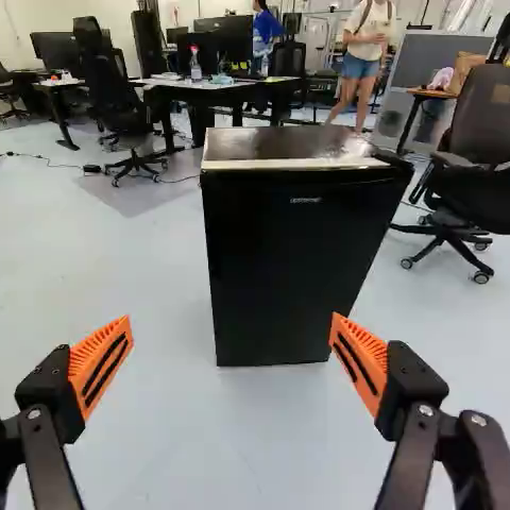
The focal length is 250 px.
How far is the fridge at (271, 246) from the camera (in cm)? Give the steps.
True span ~ 45.7 cm
Edge pixels: (205, 248), (381, 243)
Apparent span = sqrt((381 - 205)**2 + (248 - 243)**2) = 176 px
Depth = focal length * true span / apparent span = 250 * 45.7 / 176 = 64.9 cm
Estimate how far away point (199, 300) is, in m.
1.275
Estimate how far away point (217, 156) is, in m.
0.611
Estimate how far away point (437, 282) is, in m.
1.382
